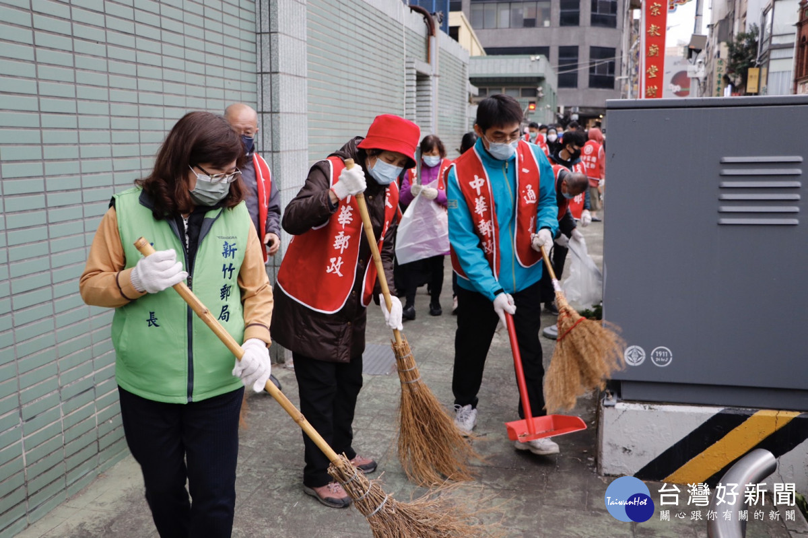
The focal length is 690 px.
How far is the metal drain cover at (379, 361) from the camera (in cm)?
580.1
